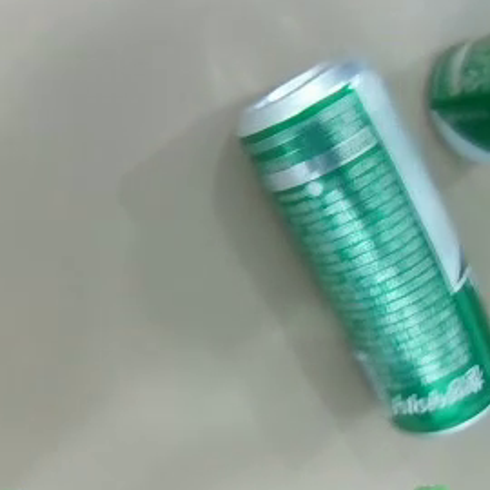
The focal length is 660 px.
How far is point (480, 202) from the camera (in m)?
0.266
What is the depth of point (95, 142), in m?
0.219
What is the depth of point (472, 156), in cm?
24.8
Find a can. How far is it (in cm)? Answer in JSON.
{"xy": [329, 147], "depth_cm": 19.2}
